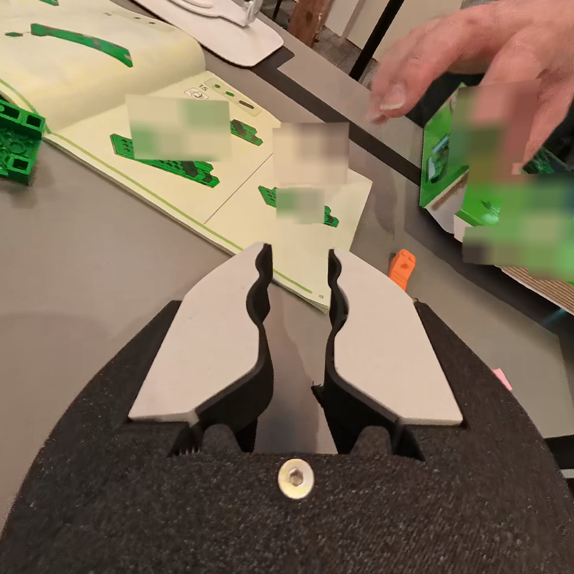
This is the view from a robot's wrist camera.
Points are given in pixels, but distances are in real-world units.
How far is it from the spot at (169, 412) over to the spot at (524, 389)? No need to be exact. 29 cm
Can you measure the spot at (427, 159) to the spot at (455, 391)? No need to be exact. 39 cm
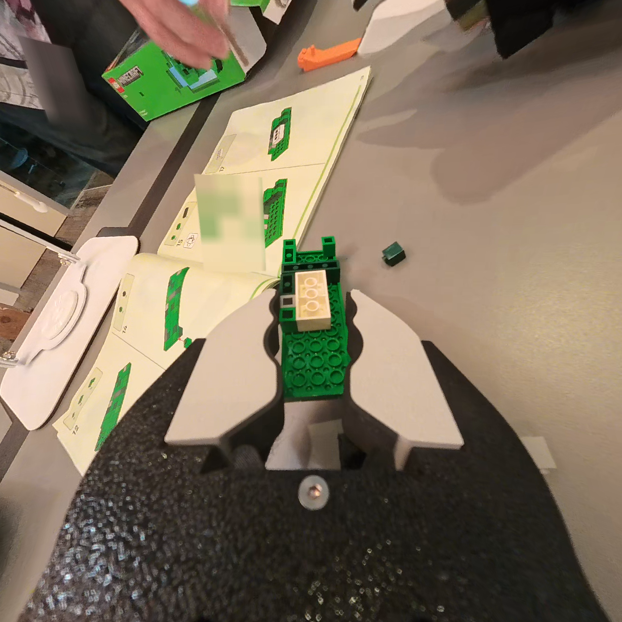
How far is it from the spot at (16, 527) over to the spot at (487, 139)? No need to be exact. 45 cm
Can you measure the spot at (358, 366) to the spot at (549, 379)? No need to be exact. 8 cm
